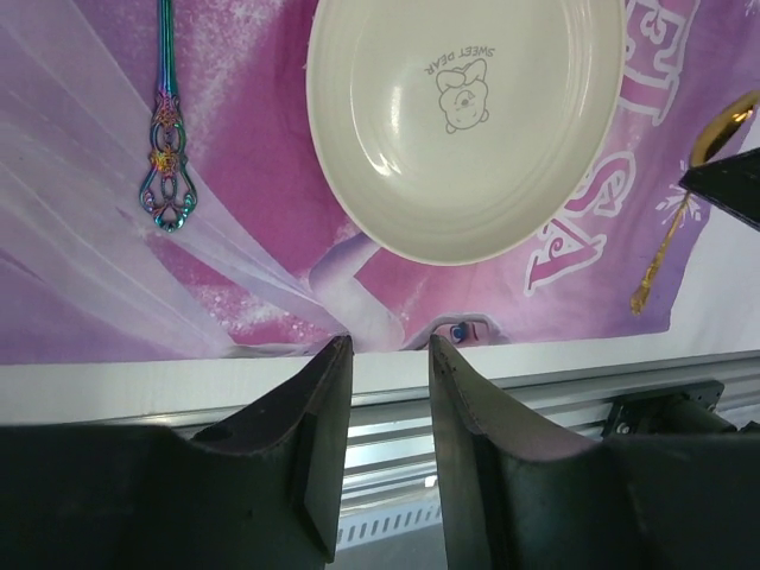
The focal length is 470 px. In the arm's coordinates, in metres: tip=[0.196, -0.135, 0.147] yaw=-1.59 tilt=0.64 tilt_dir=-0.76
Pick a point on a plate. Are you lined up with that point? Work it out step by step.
Plate: pixel (460, 115)
Going straight down, the gripper lands at: (284, 236)
Gap right in the picture: about 0.108 m
Gap up in the picture: about 0.060 m
Picture right, in the arm's axes = (cos(yaw), sin(yaw)) = (cos(-1.59), sin(-1.59)) = (-0.019, -1.000)
Picture up, in the arm's axes = (-sin(yaw), cos(yaw)) = (1.000, -0.019)
Move = gap right * picture right + gap up * picture up = 0.108 * (-0.019, -1.000) + 0.060 * (1.000, -0.019) = (0.058, -0.109) m
New position = tip + move = (0.196, -0.135) + (0.058, -0.109) = (0.254, -0.244) m
Distance to move = sqrt(0.058^2 + (-0.109)^2) = 0.123 m
Lined up (within 0.02 m)? 0.123 >= 0.02, so no
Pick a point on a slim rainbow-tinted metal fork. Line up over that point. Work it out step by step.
Slim rainbow-tinted metal fork: pixel (170, 207)
Going straight down, the gripper lands at: (284, 236)
Gap right in the picture: about -0.055 m
Gap up in the picture: about 0.023 m
Picture right, in the arm's axes = (cos(yaw), sin(yaw)) = (cos(-1.59), sin(-1.59)) = (-0.019, -1.000)
Picture up, in the arm's axes = (-sin(yaw), cos(yaw)) = (1.000, -0.019)
Move = gap right * picture right + gap up * picture up = -0.055 * (-0.019, -1.000) + 0.023 * (1.000, -0.019) = (0.024, 0.055) m
New position = tip + move = (0.196, -0.135) + (0.024, 0.055) = (0.220, -0.080) m
Distance to move = sqrt(0.024^2 + 0.055^2) = 0.060 m
Lined up before the move (within 0.02 m)? 0.060 >= 0.02, so no
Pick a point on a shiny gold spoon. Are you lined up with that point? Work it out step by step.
Shiny gold spoon: pixel (734, 115)
Going straight down, the gripper lands at: (284, 236)
Gap right in the picture: about 0.278 m
Gap up in the picture: about 0.057 m
Picture right, in the arm's axes = (cos(yaw), sin(yaw)) = (cos(-1.59), sin(-1.59)) = (-0.019, -1.000)
Picture up, in the arm's axes = (-sin(yaw), cos(yaw)) = (1.000, -0.019)
Move = gap right * picture right + gap up * picture up = 0.278 * (-0.019, -1.000) + 0.057 * (1.000, -0.019) = (0.052, -0.279) m
New position = tip + move = (0.196, -0.135) + (0.052, -0.279) = (0.248, -0.414) m
Distance to move = sqrt(0.052^2 + (-0.279)^2) = 0.284 m
Lined up (within 0.02 m)? 0.284 >= 0.02, so no
